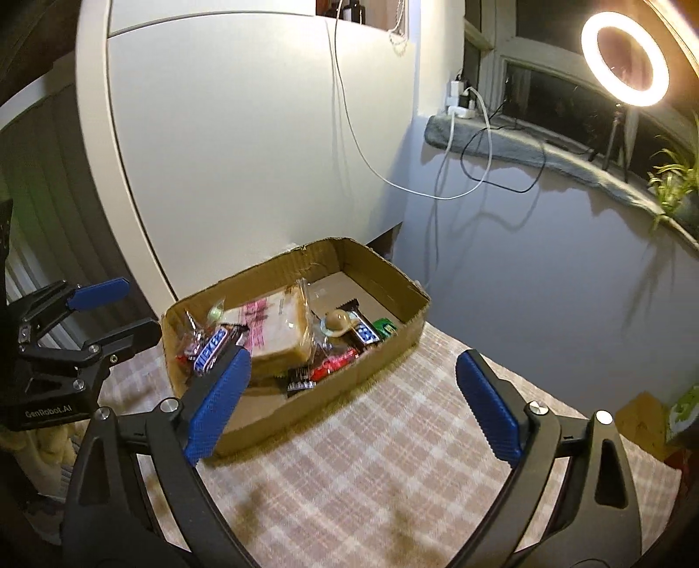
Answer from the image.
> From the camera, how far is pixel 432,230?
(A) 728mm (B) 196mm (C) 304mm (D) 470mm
A
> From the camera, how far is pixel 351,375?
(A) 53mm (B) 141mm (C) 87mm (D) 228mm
D
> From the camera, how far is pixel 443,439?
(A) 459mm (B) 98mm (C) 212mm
C
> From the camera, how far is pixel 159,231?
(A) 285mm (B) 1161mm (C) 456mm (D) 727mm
A
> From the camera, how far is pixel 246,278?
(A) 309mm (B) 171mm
A
